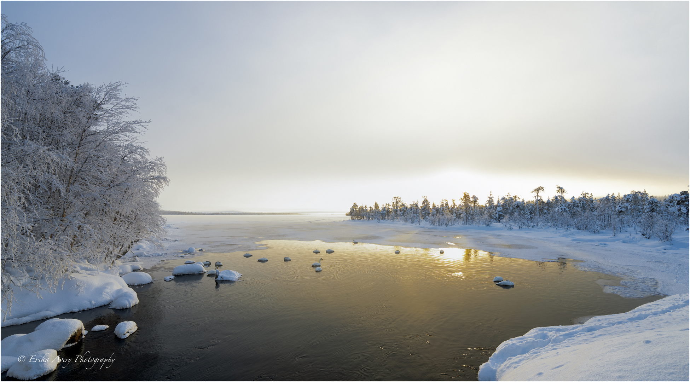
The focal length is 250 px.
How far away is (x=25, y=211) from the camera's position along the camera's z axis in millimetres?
10688

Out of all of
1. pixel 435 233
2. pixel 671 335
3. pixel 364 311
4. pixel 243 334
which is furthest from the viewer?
pixel 435 233

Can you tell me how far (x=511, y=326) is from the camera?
11141 millimetres

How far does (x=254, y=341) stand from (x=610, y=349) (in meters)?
11.2

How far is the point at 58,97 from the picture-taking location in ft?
40.2

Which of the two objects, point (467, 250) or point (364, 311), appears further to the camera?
point (467, 250)

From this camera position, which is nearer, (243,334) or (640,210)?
(243,334)

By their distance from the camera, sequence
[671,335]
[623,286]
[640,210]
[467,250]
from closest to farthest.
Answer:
[671,335], [623,286], [467,250], [640,210]

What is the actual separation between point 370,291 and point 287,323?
6155 mm

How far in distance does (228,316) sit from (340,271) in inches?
403

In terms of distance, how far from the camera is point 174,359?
887 cm

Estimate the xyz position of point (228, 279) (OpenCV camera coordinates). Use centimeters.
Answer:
(-851, 644, 1848)

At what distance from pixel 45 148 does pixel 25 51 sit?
4.83 m

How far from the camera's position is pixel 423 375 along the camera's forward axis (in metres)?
7.98

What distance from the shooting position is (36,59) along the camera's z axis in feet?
35.0

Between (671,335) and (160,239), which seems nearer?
(671,335)

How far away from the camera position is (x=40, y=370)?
7.91 meters

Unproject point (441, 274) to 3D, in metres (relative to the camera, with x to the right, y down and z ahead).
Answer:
(7.66, 6.61, 20.03)

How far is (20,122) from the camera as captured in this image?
10.8 m

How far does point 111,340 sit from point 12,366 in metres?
2.45

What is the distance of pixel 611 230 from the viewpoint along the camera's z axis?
45.9 m

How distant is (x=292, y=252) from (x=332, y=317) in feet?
61.4

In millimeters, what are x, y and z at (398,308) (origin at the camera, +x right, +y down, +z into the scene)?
(2826, 6182, 13320)
